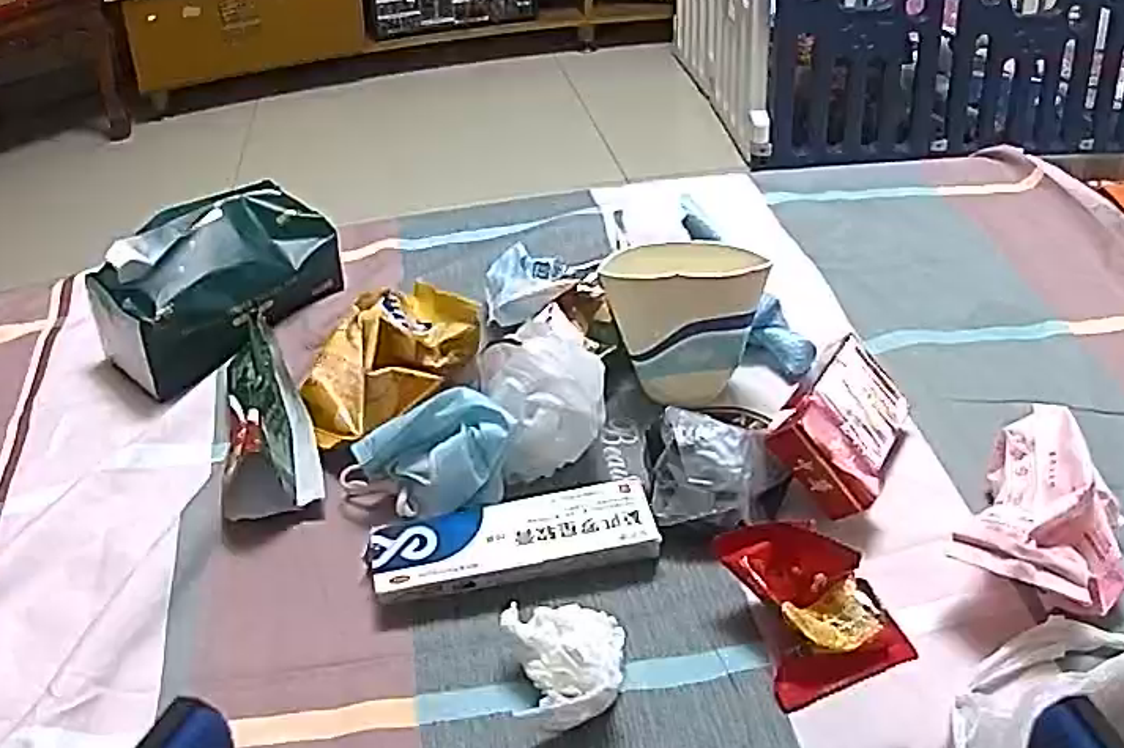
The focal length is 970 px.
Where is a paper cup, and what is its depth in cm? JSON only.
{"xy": [681, 323], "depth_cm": 53.5}
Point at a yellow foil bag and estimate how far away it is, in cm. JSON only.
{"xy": [391, 353], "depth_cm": 51.4}
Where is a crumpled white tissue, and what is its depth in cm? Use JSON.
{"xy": [566, 648], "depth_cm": 39.4}
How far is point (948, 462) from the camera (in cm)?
52.2
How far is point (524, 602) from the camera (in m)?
0.452
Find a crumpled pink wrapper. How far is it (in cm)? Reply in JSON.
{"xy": [1044, 507], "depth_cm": 42.5}
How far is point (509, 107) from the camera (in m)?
2.194
